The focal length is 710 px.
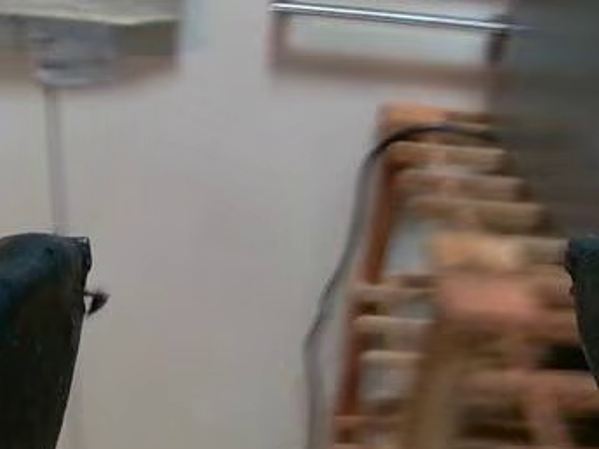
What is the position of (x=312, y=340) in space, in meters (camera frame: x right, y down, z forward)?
(0.012, 0.125, 0.774)

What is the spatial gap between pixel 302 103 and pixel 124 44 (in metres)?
0.163

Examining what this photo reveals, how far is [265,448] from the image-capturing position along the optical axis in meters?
0.864

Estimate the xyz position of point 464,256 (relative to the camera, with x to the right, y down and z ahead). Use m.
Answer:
(0.098, 0.019, 0.429)

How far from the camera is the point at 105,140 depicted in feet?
2.124

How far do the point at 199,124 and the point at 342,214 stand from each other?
16.3 centimetres

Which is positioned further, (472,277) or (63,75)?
(63,75)

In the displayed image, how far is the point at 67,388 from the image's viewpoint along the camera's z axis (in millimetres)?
94

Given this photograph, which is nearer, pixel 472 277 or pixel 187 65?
pixel 472 277

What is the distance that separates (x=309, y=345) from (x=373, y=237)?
0.534 ft

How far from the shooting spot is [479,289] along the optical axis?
15.83 inches

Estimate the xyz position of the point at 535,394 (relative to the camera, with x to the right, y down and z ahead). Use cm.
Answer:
(12.7, 9.2, 39.0)

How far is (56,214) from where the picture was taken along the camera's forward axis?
692 millimetres

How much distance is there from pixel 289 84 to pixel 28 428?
55.9 centimetres

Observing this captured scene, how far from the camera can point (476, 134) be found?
0.609 metres

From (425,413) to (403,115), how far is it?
0.279 m

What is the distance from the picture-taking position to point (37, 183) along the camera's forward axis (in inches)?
26.54

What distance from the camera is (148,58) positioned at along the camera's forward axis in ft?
1.985

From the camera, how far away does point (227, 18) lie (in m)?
0.580

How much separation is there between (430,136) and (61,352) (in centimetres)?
55.4
